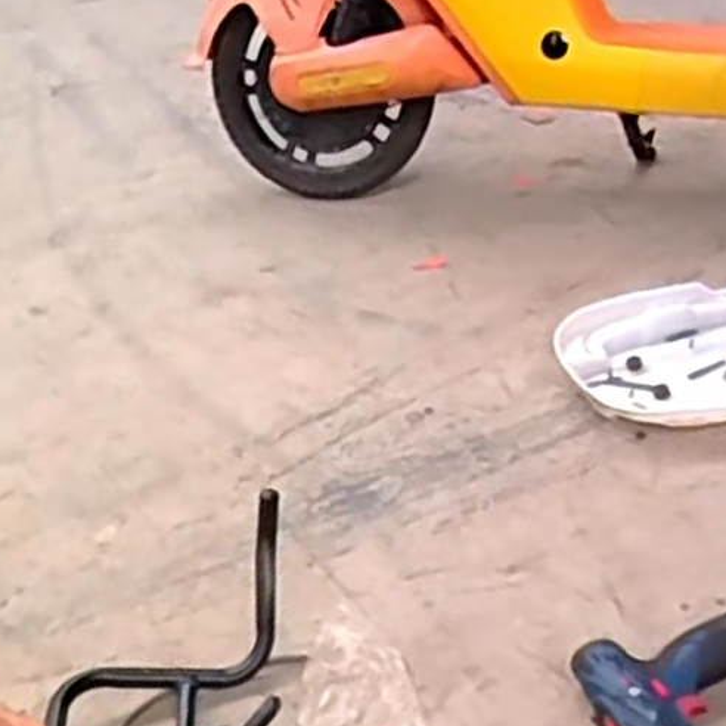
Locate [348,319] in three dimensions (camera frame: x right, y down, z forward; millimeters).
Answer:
(-19, -58, 1455)

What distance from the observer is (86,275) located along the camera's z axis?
63.95 inches

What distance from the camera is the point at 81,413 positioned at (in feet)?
4.354

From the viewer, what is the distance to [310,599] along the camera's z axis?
1035 millimetres

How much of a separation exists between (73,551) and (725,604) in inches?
25.51

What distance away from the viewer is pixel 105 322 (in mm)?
1505

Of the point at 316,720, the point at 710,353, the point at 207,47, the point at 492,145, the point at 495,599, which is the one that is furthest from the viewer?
the point at 492,145

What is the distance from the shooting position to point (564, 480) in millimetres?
1153

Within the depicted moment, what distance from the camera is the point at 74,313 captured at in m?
1.545

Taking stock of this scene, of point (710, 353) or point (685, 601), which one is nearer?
point (685, 601)

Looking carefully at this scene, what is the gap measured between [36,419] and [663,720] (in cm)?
82.2

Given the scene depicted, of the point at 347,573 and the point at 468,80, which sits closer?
the point at 347,573

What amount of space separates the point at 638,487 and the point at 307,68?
2.697 ft

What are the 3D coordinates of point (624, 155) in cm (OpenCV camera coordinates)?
(43.5, -34.4, 180.3)

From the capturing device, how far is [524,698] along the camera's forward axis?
91.8 centimetres

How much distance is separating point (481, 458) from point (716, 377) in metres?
0.308

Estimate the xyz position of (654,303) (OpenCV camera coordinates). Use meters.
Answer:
(0.365, -0.075, 1.353)

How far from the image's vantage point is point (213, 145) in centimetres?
199.0

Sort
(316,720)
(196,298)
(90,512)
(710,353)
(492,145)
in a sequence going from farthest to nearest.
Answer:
(492,145) > (196,298) > (710,353) > (90,512) > (316,720)

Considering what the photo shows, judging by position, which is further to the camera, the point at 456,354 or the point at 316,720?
the point at 456,354

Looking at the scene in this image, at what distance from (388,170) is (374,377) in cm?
54.5

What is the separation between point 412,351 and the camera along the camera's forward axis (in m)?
1.381

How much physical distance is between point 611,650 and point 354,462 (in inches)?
15.92
